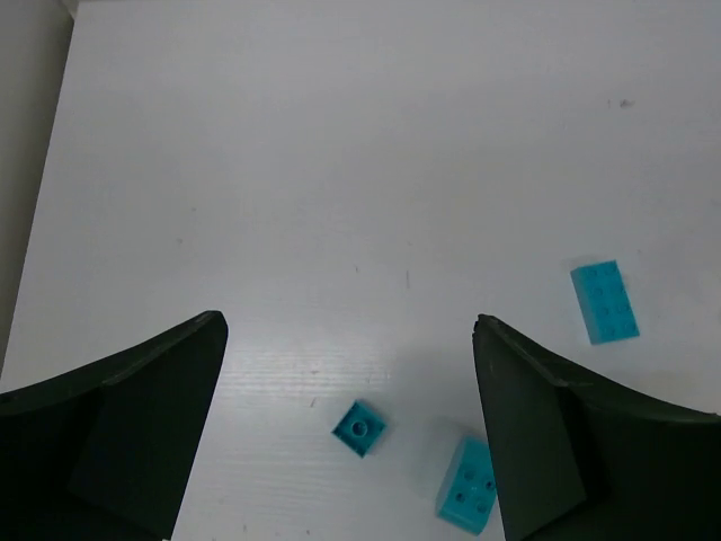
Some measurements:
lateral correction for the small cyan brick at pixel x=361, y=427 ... right by 0.006 m
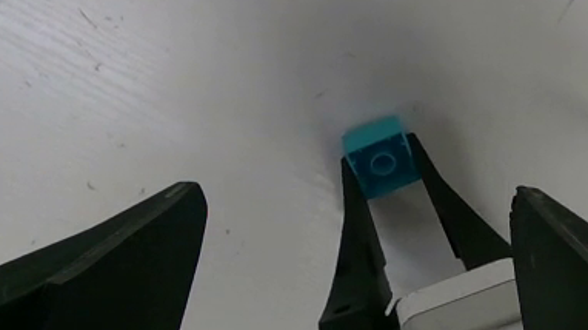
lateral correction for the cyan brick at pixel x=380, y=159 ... right by 0.009 m
